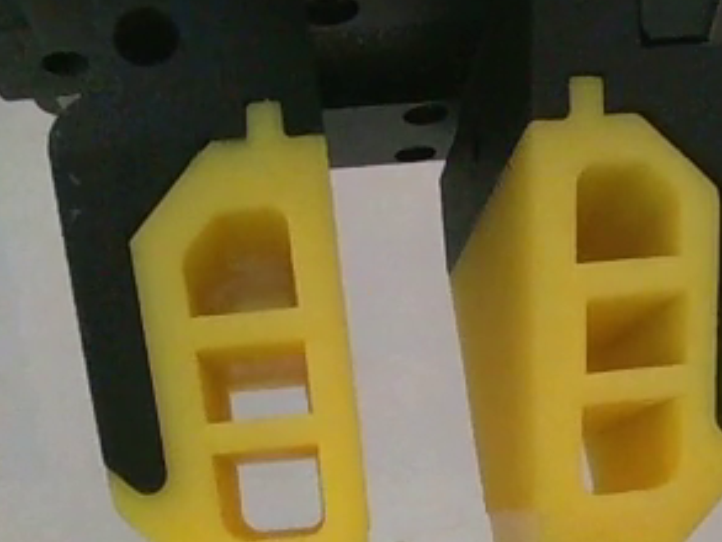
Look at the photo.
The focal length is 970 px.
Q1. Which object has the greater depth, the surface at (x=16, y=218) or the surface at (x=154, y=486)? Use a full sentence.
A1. Of the surface at (x=16, y=218) and the surface at (x=154, y=486), the more distant from the viewpoint is the surface at (x=16, y=218).

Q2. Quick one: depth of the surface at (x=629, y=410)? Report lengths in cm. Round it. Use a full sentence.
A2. From the viewpoint of this photo, the surface at (x=629, y=410) is 11 cm away.

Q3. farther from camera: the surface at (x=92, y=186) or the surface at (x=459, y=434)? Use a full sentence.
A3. Between the surface at (x=459, y=434) and the surface at (x=92, y=186), the one that lies farther from the camera is the surface at (x=459, y=434).

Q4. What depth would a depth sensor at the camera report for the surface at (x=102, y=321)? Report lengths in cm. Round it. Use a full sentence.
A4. The camera sees the surface at (x=102, y=321) at a depth of 10 cm.

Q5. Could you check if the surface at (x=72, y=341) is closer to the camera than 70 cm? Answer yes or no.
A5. Yes.

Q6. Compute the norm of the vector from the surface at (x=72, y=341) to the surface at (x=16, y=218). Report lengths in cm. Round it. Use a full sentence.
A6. Going straight from the surface at (x=72, y=341) to the surface at (x=16, y=218) covers 7 cm.

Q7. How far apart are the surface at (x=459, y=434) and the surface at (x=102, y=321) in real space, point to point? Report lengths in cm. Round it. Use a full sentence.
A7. The segment joining the surface at (x=459, y=434) and the surface at (x=102, y=321) has a length of 26 cm.

